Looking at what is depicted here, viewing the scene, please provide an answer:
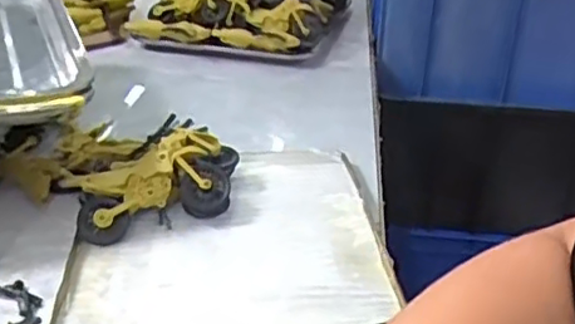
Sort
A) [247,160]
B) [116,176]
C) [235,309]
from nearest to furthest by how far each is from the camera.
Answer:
[235,309] < [116,176] < [247,160]

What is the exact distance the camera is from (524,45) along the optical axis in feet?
3.631

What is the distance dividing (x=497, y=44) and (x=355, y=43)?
0.706ft

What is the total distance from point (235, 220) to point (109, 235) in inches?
3.96

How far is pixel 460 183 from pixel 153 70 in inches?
22.92

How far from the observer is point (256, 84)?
92.9cm

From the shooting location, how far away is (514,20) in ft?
3.584

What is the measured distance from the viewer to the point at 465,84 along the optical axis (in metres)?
1.122

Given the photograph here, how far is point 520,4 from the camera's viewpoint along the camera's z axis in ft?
3.547

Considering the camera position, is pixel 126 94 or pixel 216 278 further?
pixel 126 94

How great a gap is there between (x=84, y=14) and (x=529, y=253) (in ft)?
2.498

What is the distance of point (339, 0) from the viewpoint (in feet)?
3.759

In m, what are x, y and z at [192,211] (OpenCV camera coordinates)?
(-0.077, 0.040, 0.606)

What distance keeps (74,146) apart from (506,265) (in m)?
0.483

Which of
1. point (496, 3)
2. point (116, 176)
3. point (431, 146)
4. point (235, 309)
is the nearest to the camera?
point (235, 309)

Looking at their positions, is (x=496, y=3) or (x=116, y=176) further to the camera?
(x=496, y=3)

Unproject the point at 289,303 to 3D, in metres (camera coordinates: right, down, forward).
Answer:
(0.001, 0.099, 0.521)

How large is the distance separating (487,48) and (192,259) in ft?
2.299

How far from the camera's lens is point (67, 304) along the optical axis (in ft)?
1.680

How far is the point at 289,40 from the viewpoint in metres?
0.943

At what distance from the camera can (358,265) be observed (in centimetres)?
56.2

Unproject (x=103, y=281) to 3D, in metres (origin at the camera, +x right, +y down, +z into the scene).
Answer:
(-0.132, 0.086, 0.540)
